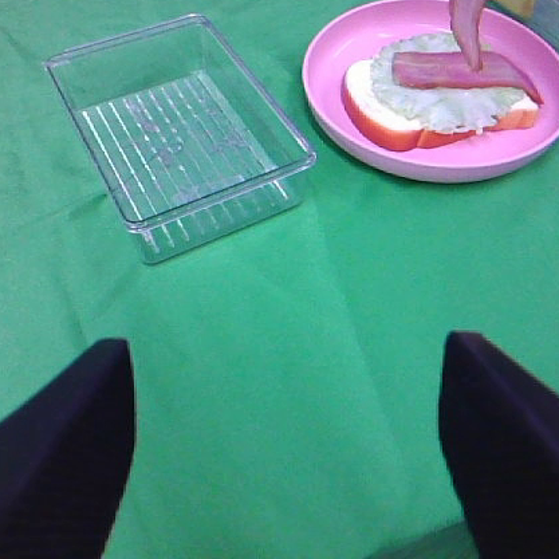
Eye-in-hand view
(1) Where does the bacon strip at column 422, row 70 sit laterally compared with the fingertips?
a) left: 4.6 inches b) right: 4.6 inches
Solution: b
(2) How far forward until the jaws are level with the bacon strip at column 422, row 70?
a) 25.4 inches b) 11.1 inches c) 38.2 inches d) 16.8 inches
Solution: d
